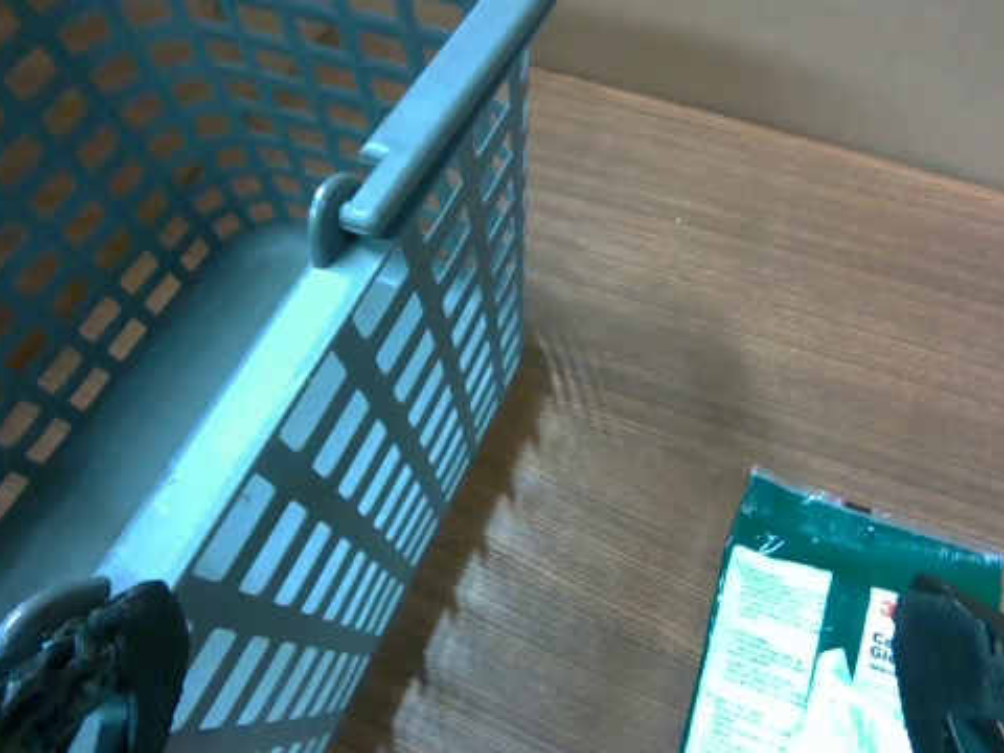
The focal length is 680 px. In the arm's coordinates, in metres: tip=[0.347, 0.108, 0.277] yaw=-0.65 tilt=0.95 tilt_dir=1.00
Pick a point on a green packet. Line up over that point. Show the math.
Green packet: at (820, 563)
Spot straight below the gripper: (592, 709)
Offset right in the picture ≈ 0.123 m
Offset up in the picture ≈ 0.070 m
Picture right, in the arm's axes = (cos(yaw), sin(yaw)) = (cos(-0.65), sin(-0.65)) = (0.796, -0.605)
Picture up, in the arm's axes = (-sin(yaw), cos(yaw)) = (0.605, 0.796)
Move = offset right × picture right + offset up × picture up = 0.123 × (0.796, -0.605) + 0.070 × (0.605, 0.796) = (0.140, -0.019) m
New position = tip + move = (0.347, 0.108) + (0.140, -0.019) = (0.487, 0.089) m
Distance to move = √(0.140² + (-0.019)²) = 0.141 m
Already lined up (within 0.02 m)? 0.141 ≥ 0.02, so no
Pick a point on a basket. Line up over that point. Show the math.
Basket: at (197, 218)
Spot straight below the gripper: (592, 709)
Offset right in the picture ≈ -0.251 m
Offset up in the picture ≈ 0.285 m
Picture right, in the arm's axes = (cos(yaw), sin(yaw)) = (cos(-0.65), sin(-0.65)) = (0.796, -0.605)
Picture up, in the arm's axes = (-sin(yaw), cos(yaw)) = (0.605, 0.796)
Move = offset right × picture right + offset up × picture up = -0.251 × (0.796, -0.605) + 0.285 × (0.605, 0.796) = (-0.027, 0.379) m
New position = tip + move = (0.347, 0.108) + (-0.027, 0.379) = (0.320, 0.487) m
Distance to move = √((-0.027)² + 0.379²) = 0.380 m
Already lined up (within 0.02 m)? 0.380 ≥ 0.02, so no
